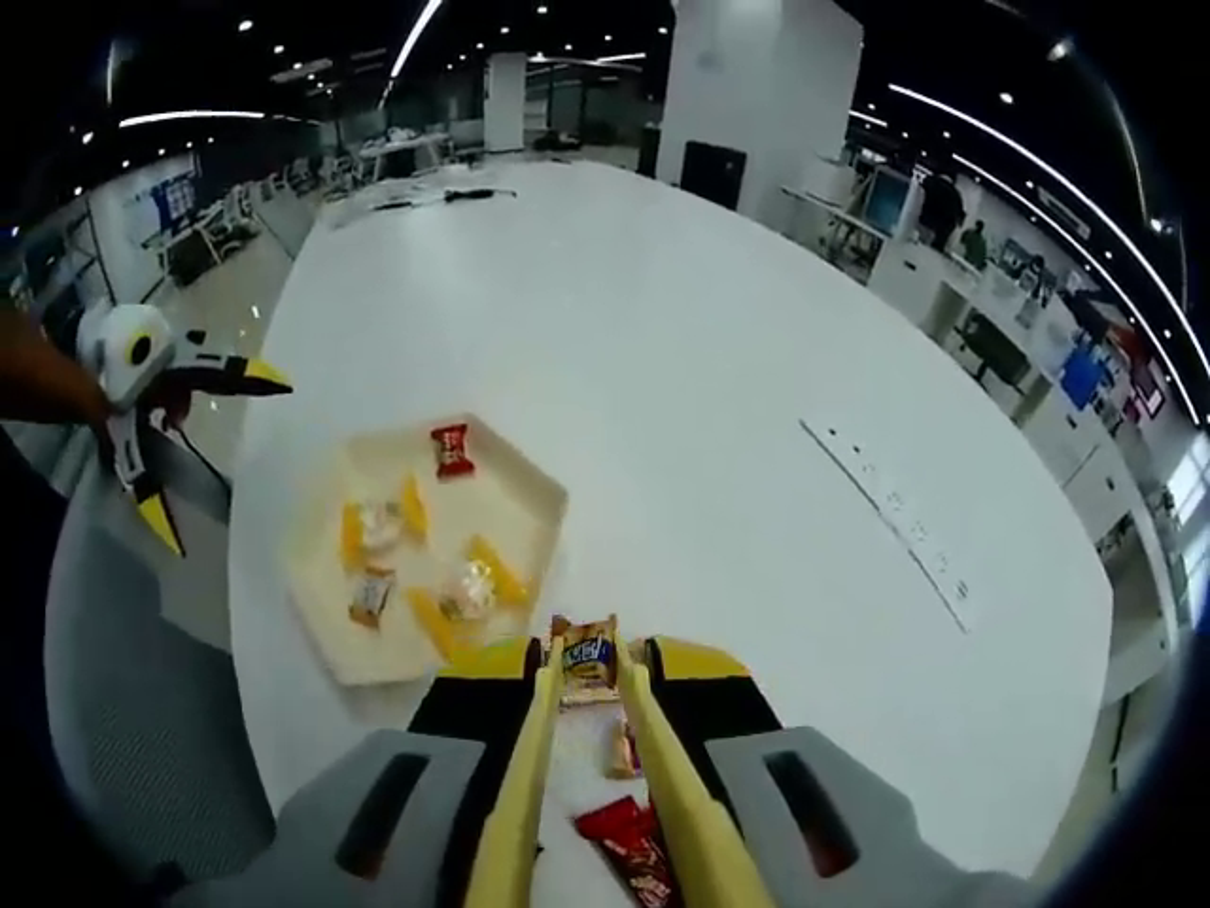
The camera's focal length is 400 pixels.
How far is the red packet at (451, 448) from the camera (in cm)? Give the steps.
Real size ≈ 4.1 cm
Opposite edges: (448, 426), (456, 477)
Size in the image = √((456 - 448)² + (477 - 426)²) = 52 px
Distance = focal length · real size / size in the image = 400 · 4.1 / 52 = 31.5 cm
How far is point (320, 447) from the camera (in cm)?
31.9
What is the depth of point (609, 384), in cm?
40.0
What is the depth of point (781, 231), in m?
2.275
